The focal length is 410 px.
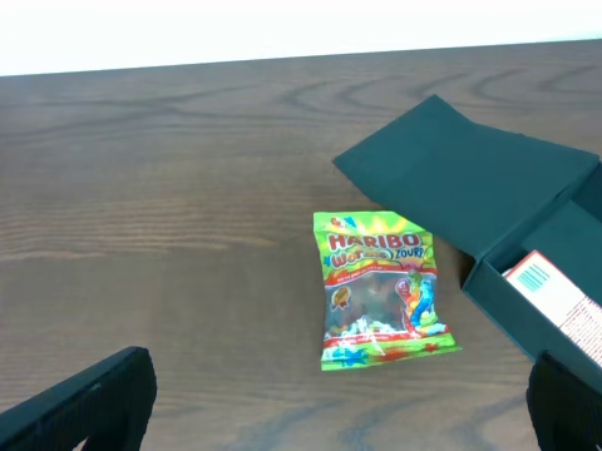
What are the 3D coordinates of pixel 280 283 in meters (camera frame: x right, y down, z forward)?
(-0.023, 0.068, 0.479)

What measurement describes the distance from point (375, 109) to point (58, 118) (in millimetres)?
487

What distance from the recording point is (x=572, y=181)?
15.69 inches

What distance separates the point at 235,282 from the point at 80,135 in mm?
353

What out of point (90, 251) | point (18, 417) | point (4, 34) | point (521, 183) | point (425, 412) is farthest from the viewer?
point (4, 34)

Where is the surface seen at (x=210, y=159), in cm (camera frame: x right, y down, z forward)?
(-12.5, -9.2, 58.3)

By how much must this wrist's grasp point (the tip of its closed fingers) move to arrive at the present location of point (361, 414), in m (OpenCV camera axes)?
(0.053, 0.153, 0.304)

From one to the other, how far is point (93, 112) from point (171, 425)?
484 millimetres

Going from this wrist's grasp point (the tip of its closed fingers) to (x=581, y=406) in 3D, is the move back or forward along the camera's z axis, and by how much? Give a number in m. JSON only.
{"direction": "back", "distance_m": 0.024}

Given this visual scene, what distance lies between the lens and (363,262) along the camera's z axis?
0.44 m

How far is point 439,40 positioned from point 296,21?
9.07 inches

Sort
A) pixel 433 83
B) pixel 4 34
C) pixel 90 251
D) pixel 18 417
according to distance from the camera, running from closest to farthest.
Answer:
1. pixel 18 417
2. pixel 90 251
3. pixel 433 83
4. pixel 4 34

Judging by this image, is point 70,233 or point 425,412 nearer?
point 425,412

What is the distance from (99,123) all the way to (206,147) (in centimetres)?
18.2

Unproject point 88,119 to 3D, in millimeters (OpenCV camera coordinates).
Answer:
(-323, -162, 650)

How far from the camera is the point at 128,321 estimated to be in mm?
479

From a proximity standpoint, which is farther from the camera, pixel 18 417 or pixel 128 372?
pixel 128 372

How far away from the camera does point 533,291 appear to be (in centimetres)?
38.8

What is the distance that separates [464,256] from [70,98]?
64.3cm

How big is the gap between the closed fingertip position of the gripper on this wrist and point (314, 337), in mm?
359

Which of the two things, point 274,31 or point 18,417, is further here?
point 274,31

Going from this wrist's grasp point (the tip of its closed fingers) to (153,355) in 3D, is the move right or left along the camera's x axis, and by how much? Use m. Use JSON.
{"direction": "left", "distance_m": 0.166}

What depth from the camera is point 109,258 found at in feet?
1.72

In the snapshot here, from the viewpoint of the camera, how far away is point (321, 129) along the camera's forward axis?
587mm

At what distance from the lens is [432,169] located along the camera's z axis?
1.667 feet

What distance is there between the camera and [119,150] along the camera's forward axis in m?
0.61

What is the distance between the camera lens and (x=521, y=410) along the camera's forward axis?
0.38 m
